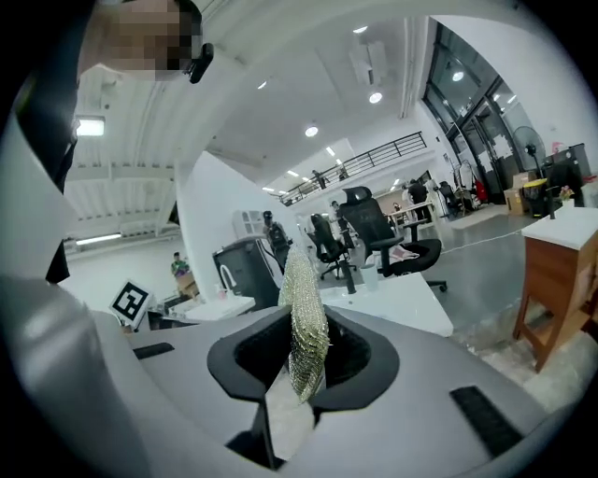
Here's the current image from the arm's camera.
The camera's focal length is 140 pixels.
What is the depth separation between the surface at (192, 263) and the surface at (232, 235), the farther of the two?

roughly 4.0 ft

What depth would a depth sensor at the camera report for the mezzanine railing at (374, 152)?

roughly 15.1 ft

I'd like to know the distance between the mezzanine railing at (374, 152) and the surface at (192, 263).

roughly 20.4 ft

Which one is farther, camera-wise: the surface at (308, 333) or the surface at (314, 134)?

the surface at (314, 134)

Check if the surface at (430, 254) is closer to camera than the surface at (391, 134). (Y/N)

Y

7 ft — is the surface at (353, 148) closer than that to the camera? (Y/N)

N

